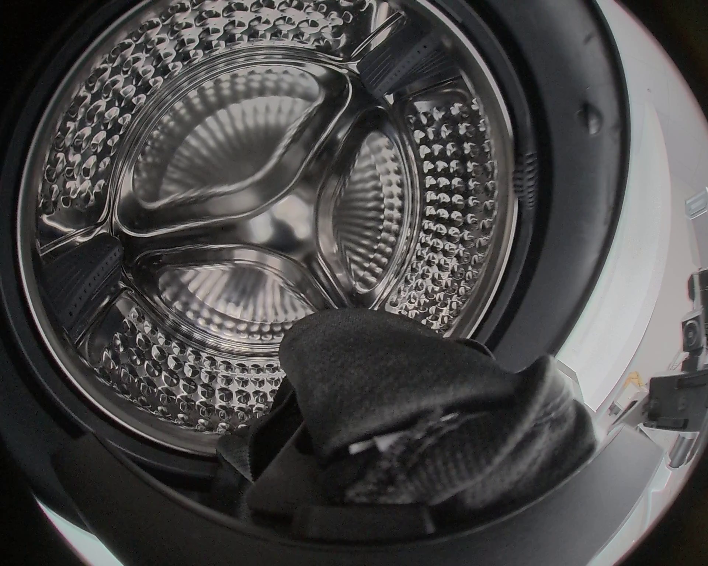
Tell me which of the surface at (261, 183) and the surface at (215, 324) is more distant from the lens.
surface at (215, 324)
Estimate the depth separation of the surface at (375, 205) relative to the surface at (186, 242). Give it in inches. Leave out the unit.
5.2
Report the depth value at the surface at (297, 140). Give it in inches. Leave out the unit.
8.3
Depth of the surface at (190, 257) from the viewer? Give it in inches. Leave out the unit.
8.3
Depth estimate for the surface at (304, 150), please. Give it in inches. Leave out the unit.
8.6
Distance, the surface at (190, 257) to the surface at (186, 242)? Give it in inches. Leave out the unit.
0.9
